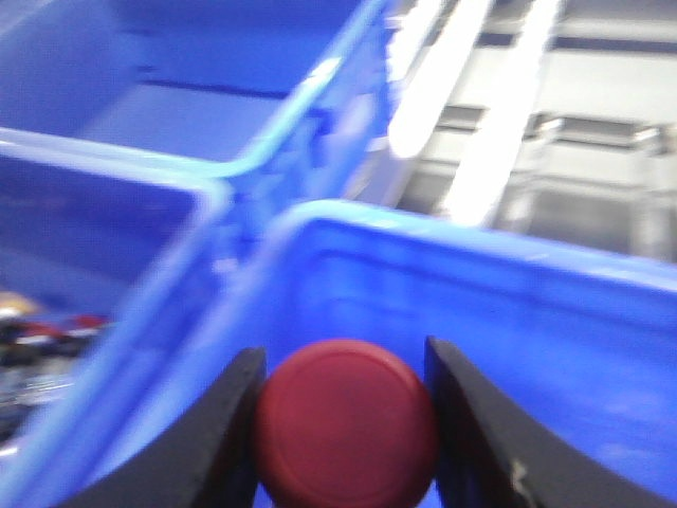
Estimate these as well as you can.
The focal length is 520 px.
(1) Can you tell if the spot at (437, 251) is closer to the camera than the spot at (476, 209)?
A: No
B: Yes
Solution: B
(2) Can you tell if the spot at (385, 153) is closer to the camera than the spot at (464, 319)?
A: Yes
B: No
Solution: B
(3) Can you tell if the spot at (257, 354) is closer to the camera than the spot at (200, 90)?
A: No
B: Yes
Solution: B
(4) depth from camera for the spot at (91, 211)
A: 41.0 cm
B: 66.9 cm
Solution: A
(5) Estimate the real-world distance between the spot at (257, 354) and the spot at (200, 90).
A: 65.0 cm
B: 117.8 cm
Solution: A
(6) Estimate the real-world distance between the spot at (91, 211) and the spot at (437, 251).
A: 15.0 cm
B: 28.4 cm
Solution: B
